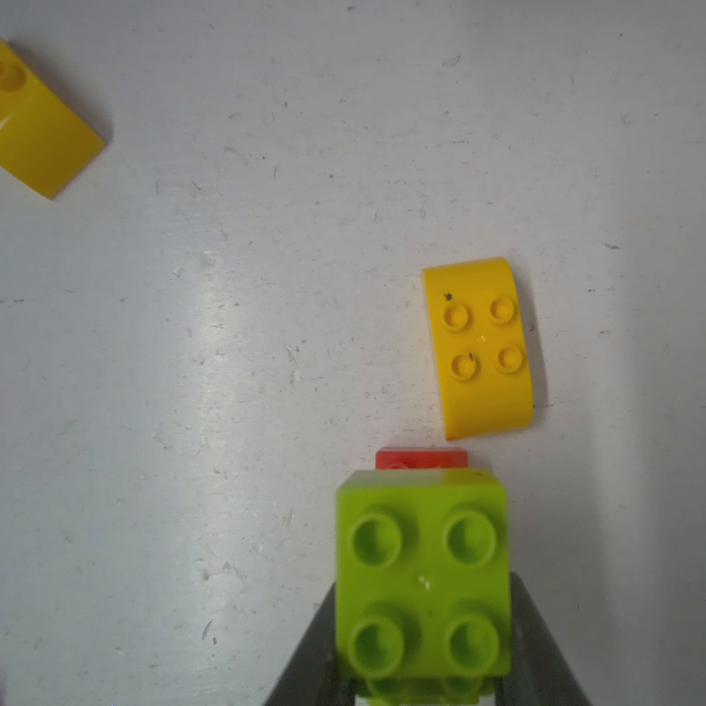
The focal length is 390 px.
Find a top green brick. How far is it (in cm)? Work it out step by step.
Position in the image: (420, 537)
Edge pixels: (335, 586), (509, 584)
Size in the image = sqrt((509 - 335)**2 + (586 - 584)**2) = 174 px
Real size ~ 3.2 cm
Depth = focal length * real size / size in the image = 390 * 3.2 / 174 = 7.2 cm
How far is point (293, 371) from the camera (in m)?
0.16
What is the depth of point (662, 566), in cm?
15.1
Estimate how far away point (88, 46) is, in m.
0.17
